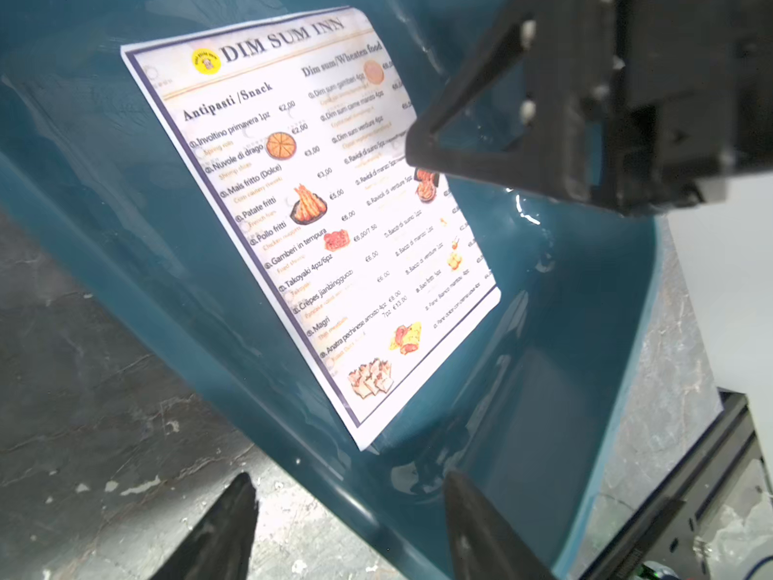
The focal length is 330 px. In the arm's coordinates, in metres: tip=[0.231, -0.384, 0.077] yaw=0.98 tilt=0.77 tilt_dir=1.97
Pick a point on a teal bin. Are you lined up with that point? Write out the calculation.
Teal bin: at (9, 76)
Where the gripper would land if lowered straight down: (282, 426)
Error right in the image ≈ -0.109 m
Error up in the image ≈ 0.129 m
Image right, in the arm's axes = (cos(yaw), sin(yaw)) = (cos(0.98), sin(0.98)) = (0.557, 0.830)
Image up, in the arm's axes = (-sin(yaw), cos(yaw)) = (-0.830, 0.557)
Move = error right * image right + error up * image up = -0.109 * (0.557, 0.830) + 0.129 * (-0.830, 0.557) = (-0.168, -0.019) m
New position = tip + move = (0.231, -0.384) + (-0.168, -0.019) = (0.063, -0.403) m
Length of the move = sqrt((-0.168)^2 + (-0.019)^2) = 0.169 m
Lined up (within 0.02 m)? 0.169 >= 0.02, so no
